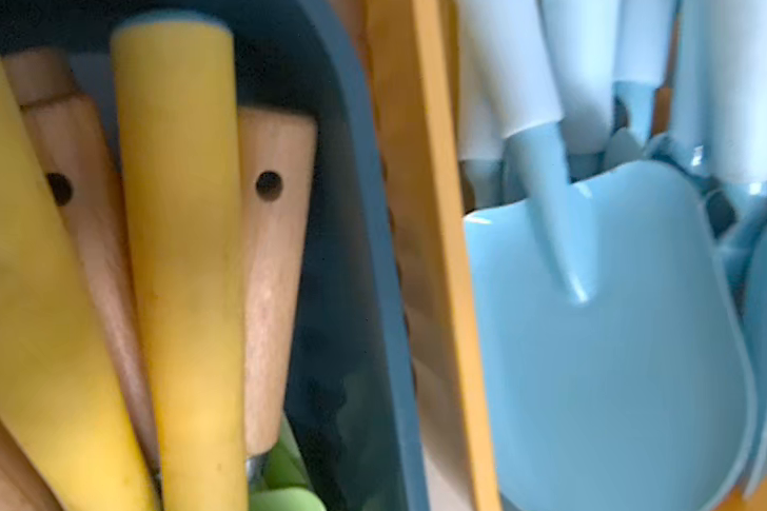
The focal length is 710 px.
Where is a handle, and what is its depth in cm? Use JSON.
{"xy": [280, 136], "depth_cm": 15.3}
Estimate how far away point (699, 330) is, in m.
0.167
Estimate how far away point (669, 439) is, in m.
0.168
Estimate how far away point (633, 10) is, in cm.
19.8
